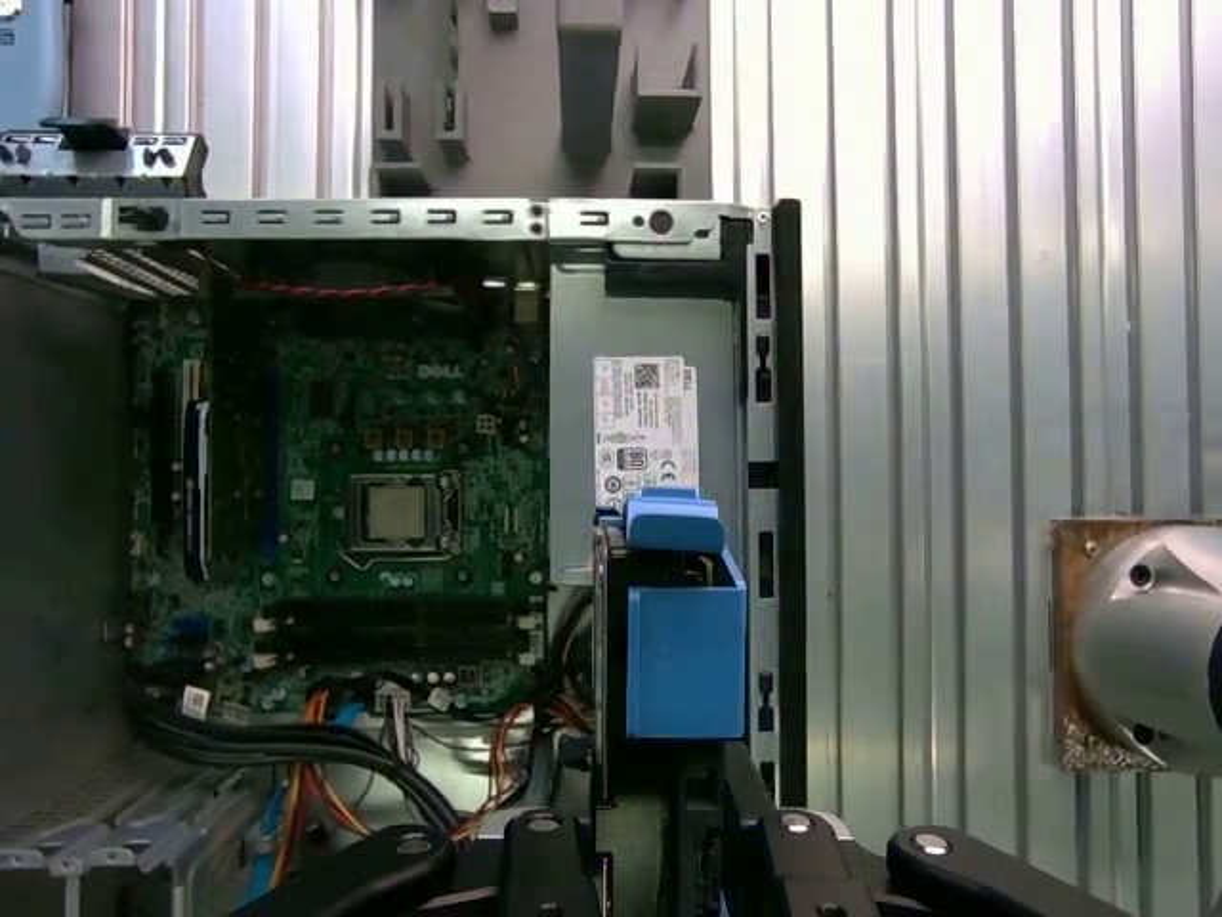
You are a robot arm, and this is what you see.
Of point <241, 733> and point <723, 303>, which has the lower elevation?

point <241, 733>

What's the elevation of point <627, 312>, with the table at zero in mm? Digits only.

158

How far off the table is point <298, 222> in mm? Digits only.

172

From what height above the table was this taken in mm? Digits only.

467

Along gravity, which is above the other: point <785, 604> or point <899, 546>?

point <785, 604>

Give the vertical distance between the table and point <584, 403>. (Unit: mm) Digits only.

158

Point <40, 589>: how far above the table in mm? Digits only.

88

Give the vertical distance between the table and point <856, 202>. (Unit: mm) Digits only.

0

